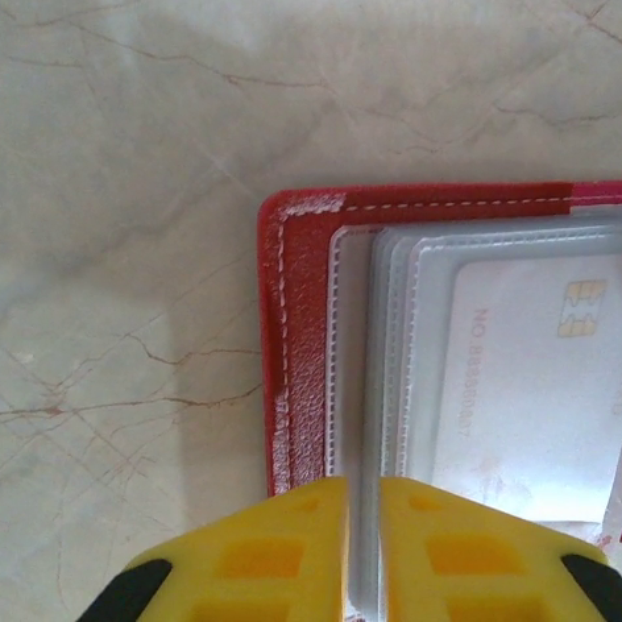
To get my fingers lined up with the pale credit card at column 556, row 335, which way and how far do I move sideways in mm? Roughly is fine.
38 millimeters to the right
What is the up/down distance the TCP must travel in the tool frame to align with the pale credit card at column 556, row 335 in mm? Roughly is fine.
23 millimeters up
